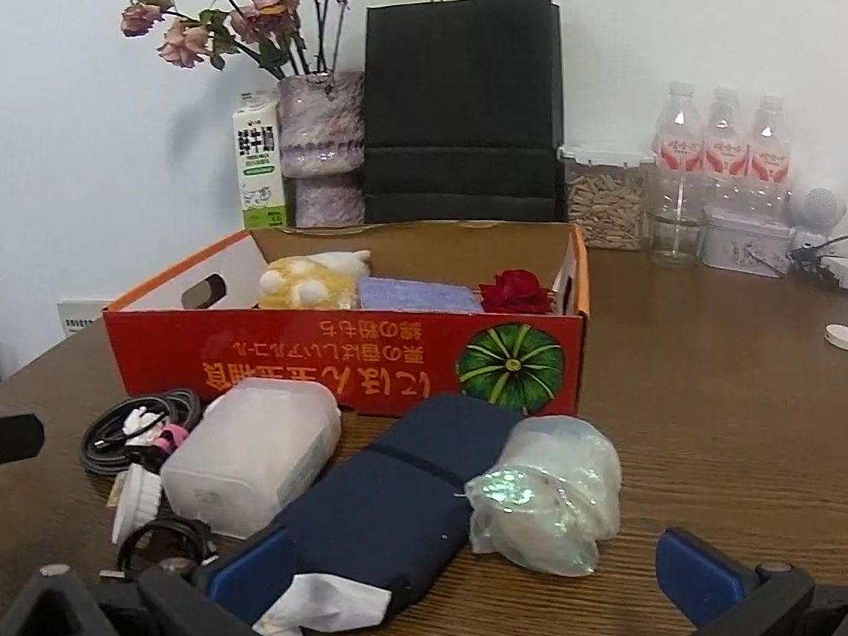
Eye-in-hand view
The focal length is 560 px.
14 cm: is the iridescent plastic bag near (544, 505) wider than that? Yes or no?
No
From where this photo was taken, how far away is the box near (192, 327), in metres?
0.32 m
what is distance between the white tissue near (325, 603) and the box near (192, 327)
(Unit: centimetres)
22 cm
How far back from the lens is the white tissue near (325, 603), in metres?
0.18 m
